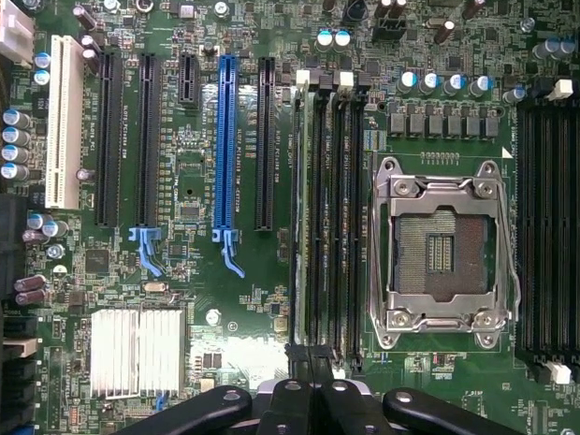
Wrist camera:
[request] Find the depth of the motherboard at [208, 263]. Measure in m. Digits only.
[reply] 0.196
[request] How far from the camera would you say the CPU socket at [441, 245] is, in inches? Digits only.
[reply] 7.8
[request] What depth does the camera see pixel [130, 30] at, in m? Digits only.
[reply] 0.198
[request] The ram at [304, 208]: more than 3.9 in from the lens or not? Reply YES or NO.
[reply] YES
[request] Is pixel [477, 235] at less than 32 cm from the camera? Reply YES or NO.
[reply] YES
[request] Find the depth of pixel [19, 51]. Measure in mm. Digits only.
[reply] 185
